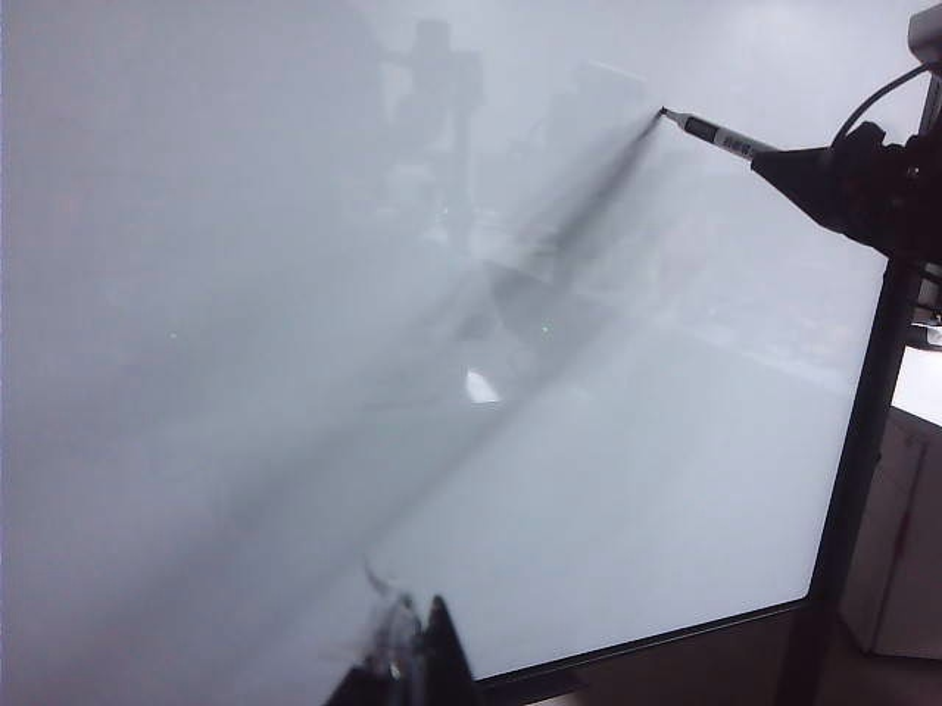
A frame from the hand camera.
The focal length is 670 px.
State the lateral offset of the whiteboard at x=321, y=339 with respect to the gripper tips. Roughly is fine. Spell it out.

Left eleven centimetres.

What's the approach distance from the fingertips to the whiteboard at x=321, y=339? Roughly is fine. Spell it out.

Thirty-four centimetres.

